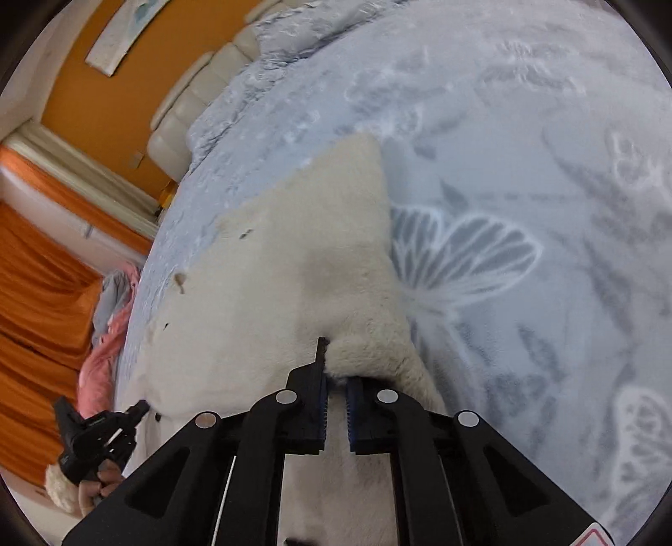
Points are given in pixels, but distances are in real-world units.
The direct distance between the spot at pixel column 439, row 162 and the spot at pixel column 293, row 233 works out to 142 mm.
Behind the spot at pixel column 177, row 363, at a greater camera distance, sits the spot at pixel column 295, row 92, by 262 mm.
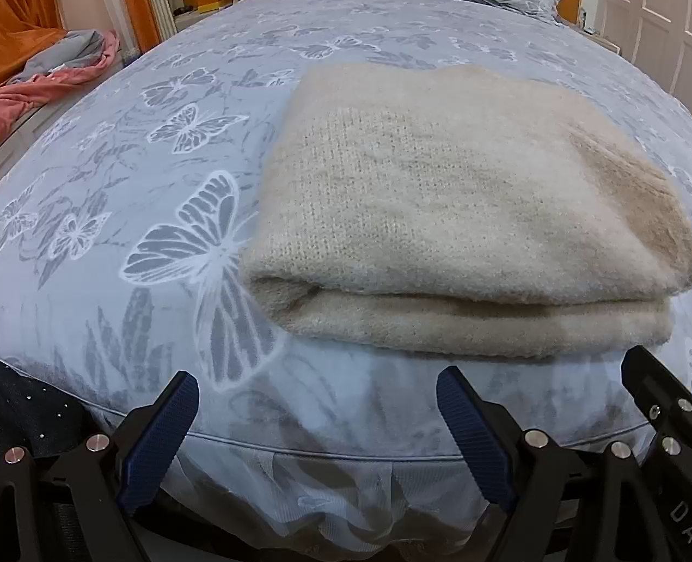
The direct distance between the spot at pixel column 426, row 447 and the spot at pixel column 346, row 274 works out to 91 mm.
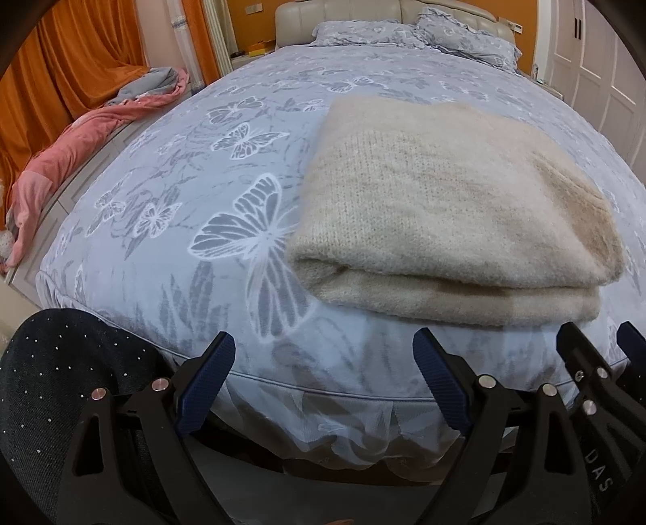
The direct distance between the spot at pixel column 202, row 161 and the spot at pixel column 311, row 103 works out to 210 mm.
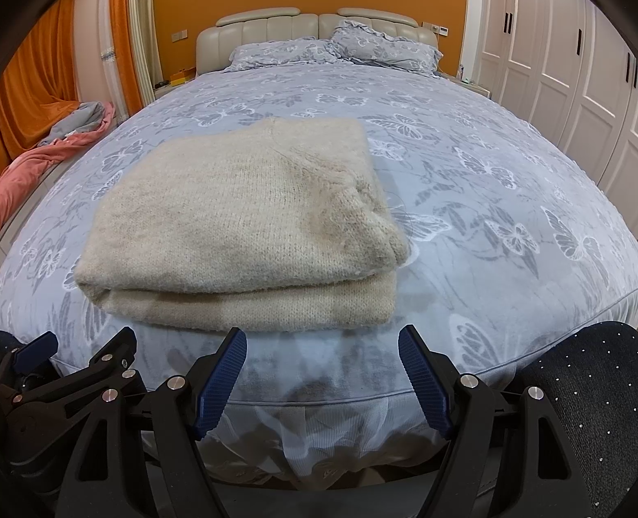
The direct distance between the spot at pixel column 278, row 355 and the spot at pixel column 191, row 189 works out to 126 mm.
